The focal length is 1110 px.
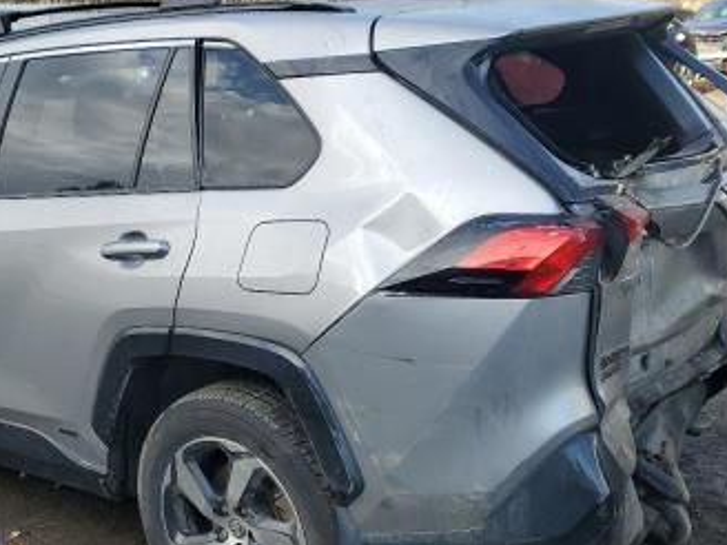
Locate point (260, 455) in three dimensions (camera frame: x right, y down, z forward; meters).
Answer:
(-0.27, 0.48, 2.89)

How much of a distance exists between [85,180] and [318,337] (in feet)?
3.49

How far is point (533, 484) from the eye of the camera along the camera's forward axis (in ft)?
8.62

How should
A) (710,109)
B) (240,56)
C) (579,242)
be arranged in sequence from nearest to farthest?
1. (579,242)
2. (240,56)
3. (710,109)

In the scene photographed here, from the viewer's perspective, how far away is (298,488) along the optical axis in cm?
284

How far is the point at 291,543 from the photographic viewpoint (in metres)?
2.93

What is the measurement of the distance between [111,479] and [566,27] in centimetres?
184

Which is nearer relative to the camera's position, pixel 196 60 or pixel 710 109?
pixel 196 60

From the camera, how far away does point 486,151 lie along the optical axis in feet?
8.85

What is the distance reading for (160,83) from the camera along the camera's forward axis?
327 centimetres

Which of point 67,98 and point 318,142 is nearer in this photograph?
point 318,142

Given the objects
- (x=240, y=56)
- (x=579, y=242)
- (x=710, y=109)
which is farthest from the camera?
(x=710, y=109)

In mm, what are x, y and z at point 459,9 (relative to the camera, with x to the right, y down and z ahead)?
(259, -720, 3131)

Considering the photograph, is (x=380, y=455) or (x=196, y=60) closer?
(x=380, y=455)

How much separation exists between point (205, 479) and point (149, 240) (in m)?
0.70

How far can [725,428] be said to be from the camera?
4.94 metres

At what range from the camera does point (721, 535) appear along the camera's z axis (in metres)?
3.91

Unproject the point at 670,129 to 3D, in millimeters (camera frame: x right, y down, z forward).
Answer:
(968, -452, 3692)

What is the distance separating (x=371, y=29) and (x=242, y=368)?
960mm

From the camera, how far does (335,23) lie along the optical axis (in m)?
3.00

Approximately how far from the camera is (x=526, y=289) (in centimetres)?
258

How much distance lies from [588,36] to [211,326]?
1332 mm

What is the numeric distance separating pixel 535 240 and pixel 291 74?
834 mm
